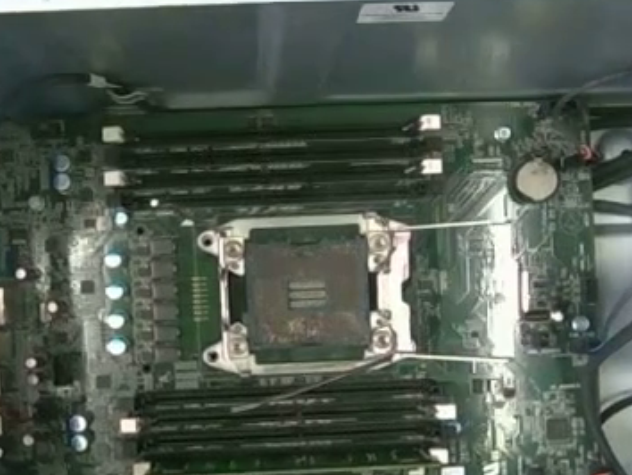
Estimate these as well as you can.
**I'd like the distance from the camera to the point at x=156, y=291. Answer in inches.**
13.2

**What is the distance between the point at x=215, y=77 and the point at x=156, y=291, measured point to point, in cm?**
10.3

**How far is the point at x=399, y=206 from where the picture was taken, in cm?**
35.4

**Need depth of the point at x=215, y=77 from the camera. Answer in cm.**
31.0

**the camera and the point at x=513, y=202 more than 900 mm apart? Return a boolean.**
false

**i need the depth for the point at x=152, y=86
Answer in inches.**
12.8

